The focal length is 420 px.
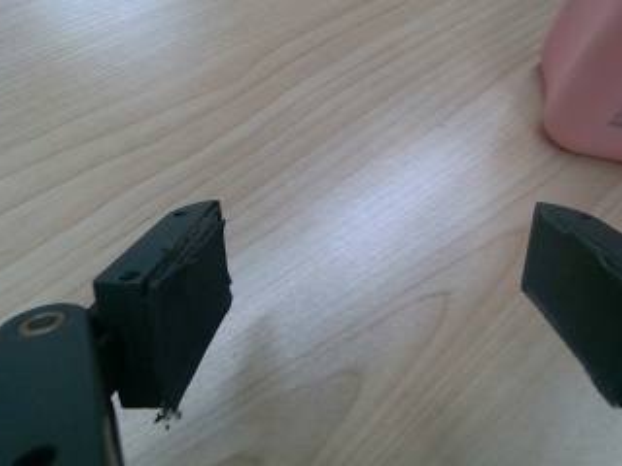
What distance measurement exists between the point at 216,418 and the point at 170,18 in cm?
17.3

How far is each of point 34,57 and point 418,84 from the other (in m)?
0.16

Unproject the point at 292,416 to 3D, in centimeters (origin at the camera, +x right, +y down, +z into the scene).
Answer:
(-0.5, 5.3, 12.4)

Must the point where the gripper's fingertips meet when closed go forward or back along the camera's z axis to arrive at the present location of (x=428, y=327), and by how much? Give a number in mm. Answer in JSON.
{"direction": "forward", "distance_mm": 24}

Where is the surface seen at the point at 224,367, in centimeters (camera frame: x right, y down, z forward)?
(-2.6, 4.1, 13.0)

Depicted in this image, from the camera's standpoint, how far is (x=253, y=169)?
161 mm

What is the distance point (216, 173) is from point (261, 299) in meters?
0.05

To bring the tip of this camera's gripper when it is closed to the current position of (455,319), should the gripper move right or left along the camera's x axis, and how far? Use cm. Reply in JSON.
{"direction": "right", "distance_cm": 2.7}

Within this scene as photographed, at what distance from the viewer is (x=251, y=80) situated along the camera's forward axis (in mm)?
181

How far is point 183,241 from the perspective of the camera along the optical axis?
0.291 ft

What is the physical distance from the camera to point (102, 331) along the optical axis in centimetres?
7.6

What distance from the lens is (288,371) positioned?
0.424ft

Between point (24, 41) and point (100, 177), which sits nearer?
point (100, 177)

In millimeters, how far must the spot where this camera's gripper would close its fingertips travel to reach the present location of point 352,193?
50

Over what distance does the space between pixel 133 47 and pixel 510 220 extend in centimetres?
17.3

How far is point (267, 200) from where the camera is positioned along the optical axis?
0.510ft

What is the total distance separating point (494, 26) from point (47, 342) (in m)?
0.22

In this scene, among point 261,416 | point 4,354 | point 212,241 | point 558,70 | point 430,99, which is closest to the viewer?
point 4,354

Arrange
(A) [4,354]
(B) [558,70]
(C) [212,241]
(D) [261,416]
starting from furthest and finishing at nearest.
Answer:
(B) [558,70] → (D) [261,416] → (C) [212,241] → (A) [4,354]

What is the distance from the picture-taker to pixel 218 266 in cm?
10.2

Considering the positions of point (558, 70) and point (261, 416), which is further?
point (558, 70)

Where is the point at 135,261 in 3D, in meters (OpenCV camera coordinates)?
(-0.032, 0.005, 0.080)

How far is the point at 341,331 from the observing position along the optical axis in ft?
0.44

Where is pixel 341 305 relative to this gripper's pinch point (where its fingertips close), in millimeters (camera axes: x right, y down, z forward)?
(-10, 22, 28)

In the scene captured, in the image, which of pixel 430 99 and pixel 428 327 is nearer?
pixel 428 327

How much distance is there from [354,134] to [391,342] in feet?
0.27

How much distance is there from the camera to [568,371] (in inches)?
4.99
